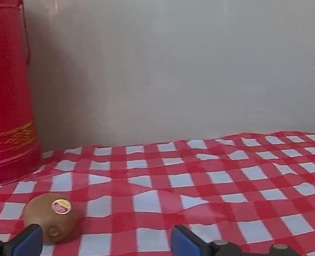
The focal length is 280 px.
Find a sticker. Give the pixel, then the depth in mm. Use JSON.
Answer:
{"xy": [61, 207], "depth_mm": 238}

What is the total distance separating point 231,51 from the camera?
49.9cm

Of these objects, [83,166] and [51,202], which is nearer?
[51,202]

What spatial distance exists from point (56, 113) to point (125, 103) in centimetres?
12.9

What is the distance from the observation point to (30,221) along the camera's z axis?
0.227 meters

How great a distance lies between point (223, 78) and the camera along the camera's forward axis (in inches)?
20.08

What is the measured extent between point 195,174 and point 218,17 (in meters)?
0.295

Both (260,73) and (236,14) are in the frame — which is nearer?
(236,14)

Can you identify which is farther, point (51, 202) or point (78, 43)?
point (78, 43)

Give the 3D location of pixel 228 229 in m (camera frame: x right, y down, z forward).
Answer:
(0.074, 0.099, 0.259)

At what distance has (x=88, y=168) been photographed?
0.391 meters

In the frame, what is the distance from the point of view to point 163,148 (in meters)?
0.469

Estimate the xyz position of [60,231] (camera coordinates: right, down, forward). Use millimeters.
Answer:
(-87, 94, 227)

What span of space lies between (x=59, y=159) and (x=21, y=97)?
12.1cm

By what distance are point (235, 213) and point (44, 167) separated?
0.956 feet

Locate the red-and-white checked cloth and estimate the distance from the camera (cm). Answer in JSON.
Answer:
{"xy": [244, 194], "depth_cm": 32.4}

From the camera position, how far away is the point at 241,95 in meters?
0.523

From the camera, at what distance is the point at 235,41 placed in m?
0.495

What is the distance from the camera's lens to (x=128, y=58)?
47.7 cm
